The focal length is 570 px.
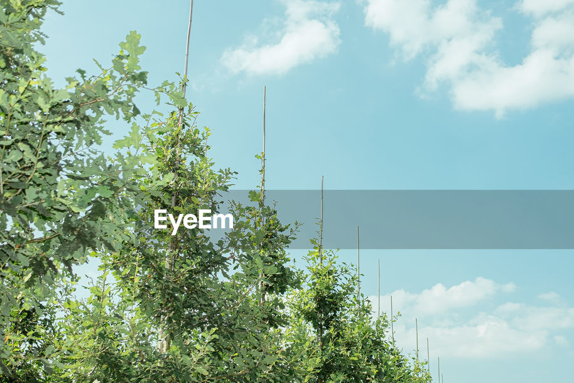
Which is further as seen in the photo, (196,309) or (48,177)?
(196,309)

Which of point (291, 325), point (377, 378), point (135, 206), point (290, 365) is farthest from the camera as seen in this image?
point (377, 378)

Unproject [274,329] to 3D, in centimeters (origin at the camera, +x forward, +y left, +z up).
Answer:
(1610, 37, -392)

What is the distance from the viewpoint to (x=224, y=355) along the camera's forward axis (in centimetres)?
1106

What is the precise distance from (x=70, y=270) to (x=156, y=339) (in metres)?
4.95

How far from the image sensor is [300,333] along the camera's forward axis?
17389 mm

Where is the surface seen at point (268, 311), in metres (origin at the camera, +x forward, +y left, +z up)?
(14.19, 0.47, -3.01)

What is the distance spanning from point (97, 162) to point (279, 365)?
9.15 meters

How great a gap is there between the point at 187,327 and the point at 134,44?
6.72 meters

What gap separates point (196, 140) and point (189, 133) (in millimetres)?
228

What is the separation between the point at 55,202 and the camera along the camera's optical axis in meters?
5.56

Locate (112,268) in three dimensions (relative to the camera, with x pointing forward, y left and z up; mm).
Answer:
(11452, 3577, -1580)

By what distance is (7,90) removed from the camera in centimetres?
596

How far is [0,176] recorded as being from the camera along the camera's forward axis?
16.5 feet

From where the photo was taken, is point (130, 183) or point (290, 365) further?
point (290, 365)

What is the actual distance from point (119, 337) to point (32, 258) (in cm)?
480

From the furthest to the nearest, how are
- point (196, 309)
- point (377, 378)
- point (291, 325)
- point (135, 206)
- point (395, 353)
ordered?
point (395, 353) → point (377, 378) → point (291, 325) → point (196, 309) → point (135, 206)

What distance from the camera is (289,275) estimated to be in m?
16.1

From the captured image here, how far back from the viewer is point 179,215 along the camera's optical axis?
39.5 feet

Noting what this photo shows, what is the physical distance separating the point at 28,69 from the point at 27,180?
1.69 metres

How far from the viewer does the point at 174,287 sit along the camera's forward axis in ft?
36.5

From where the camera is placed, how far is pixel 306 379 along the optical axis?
15.6 m

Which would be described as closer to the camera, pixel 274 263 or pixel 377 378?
pixel 274 263
